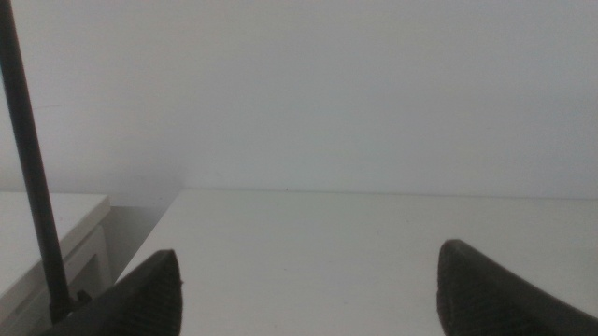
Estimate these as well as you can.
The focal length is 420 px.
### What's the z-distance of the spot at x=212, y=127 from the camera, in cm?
I'd estimate 63.1 cm.

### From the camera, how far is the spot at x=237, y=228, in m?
The camera is 0.559 m from the spot at x=237, y=228.

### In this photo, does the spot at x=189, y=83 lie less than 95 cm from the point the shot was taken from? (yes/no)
yes

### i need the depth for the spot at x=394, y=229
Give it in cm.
56.1 cm from the camera.

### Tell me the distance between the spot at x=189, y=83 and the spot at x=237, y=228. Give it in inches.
About 8.7 in, straight-line.

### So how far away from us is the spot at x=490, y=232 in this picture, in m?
I'd say 0.555 m.

